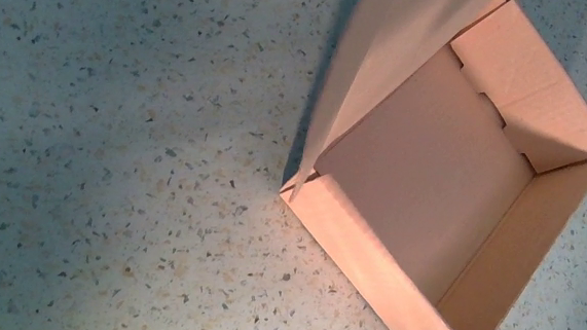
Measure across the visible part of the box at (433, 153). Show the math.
Physical span ≈ 15.8 cm
Edges: (350, 280), (524, 15)
Span in the image = √((524 − 350)² + (280 − 15)²) = 317 px
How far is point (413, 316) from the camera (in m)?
0.16
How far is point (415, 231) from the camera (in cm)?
21.1
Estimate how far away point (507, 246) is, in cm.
20.9
